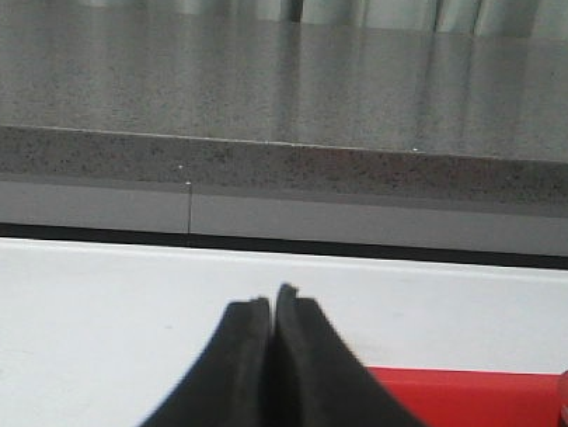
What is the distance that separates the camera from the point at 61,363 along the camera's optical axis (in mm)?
428

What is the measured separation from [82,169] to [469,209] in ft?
1.05

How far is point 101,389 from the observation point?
410mm

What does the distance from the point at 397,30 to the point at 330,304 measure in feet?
2.09

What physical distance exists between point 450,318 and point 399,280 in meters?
0.06

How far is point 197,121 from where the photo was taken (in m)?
0.57

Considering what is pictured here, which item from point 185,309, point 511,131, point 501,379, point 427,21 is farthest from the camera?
point 427,21

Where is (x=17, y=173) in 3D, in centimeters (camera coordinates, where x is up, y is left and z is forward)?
(3.2, 21.3, 54.8)

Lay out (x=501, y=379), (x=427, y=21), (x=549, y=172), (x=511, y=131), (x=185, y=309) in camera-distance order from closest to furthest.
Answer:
1. (x=501, y=379)
2. (x=185, y=309)
3. (x=549, y=172)
4. (x=511, y=131)
5. (x=427, y=21)

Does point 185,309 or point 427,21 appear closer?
point 185,309

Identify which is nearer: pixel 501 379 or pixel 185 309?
pixel 501 379

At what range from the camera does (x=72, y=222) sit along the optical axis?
0.58 meters

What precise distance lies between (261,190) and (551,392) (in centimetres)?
26.4

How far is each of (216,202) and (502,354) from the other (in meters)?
0.25

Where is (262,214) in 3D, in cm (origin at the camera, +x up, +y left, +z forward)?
(-0.1, 1.8, 57.6)

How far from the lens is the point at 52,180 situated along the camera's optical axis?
55.6 cm

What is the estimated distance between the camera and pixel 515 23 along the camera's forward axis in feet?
3.45

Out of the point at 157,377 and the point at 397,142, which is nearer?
the point at 157,377

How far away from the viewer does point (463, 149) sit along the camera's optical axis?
0.56m

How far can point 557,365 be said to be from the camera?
0.47m

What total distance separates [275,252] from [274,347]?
0.47 meters

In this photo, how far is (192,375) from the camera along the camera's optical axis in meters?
0.09

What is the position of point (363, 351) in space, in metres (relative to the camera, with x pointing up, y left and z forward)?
(-0.092, -0.053, 0.467)
